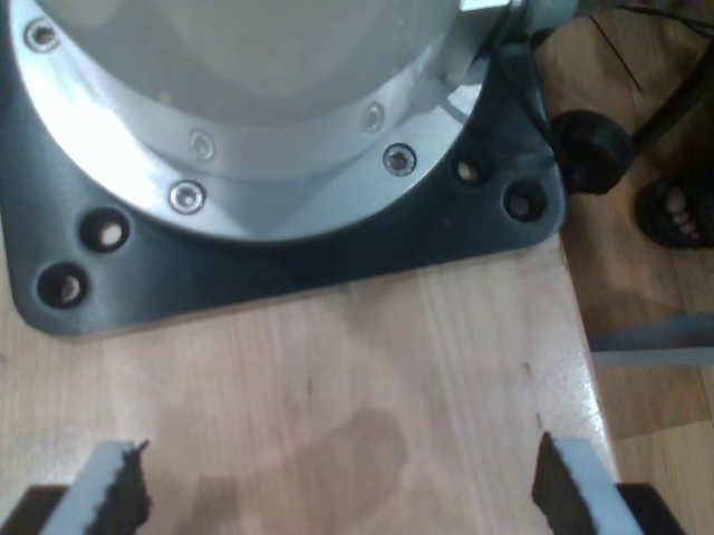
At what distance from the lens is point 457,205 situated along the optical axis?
0.607 feet

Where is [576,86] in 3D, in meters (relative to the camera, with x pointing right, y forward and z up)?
(0.319, 1.003, 0.273)

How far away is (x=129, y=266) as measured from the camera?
173 millimetres

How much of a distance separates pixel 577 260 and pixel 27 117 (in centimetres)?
88.2

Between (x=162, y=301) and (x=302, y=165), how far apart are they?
1.97 inches

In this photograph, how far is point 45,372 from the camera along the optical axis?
172 millimetres

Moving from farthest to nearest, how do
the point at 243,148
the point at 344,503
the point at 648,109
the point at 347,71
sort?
the point at 648,109
the point at 344,503
the point at 243,148
the point at 347,71

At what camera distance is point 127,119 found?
159 mm

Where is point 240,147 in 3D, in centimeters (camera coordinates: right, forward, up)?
(-2.7, 15.4, 2.8)

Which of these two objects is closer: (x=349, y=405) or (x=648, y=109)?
(x=349, y=405)

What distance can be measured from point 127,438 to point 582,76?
97.7 centimetres

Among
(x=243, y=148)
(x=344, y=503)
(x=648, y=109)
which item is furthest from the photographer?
(x=648, y=109)

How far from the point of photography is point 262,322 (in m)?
0.18

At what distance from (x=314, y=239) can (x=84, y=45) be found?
2.88 inches

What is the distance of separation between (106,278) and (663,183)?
0.97 metres

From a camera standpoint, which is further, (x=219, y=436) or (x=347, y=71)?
(x=219, y=436)

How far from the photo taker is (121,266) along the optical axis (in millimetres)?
173

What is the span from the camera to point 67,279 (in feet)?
0.57

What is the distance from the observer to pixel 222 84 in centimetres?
11.9

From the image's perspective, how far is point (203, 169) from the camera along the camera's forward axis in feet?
0.55

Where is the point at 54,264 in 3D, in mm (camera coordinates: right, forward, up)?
(-76, 171, 2)

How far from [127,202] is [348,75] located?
0.07m
